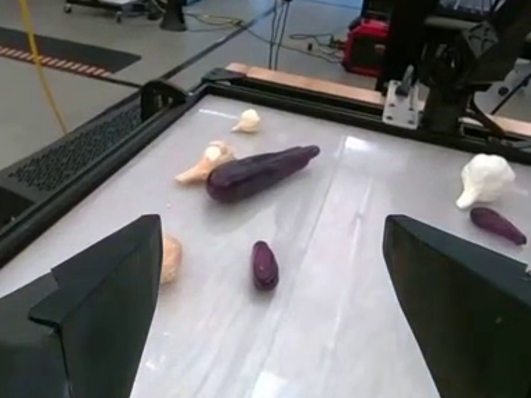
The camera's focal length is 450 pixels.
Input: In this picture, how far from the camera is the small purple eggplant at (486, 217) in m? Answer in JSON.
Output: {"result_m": 0.483}
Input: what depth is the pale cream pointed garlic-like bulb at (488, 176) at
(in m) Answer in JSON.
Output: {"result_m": 0.501}
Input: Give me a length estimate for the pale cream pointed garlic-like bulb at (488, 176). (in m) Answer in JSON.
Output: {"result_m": 0.071}
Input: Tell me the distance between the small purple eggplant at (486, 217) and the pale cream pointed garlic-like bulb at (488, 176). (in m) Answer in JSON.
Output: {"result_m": 0.050}
